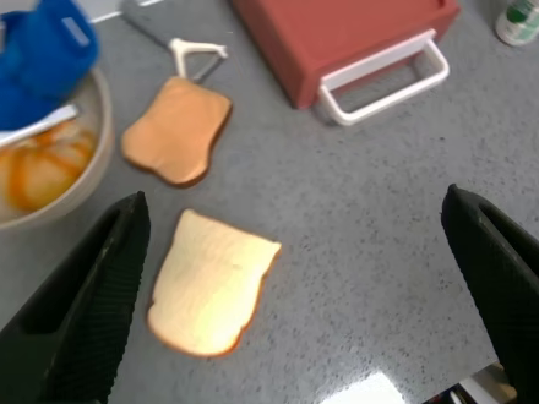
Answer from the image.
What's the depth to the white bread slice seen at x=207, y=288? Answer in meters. 0.392
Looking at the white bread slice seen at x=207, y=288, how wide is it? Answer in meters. 0.100
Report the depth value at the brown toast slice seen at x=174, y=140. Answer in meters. 0.425
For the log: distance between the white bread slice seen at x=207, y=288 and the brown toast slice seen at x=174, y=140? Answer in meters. 0.162
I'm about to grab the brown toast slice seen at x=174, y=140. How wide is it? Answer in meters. 0.082
